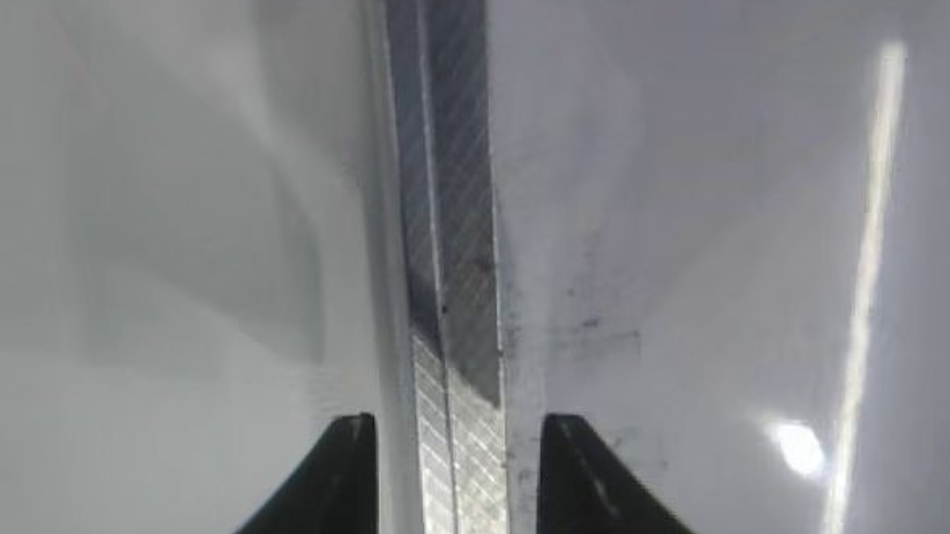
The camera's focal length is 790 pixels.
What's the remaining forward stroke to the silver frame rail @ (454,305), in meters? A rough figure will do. Around 0.02 m.
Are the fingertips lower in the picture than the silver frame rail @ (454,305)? Yes.
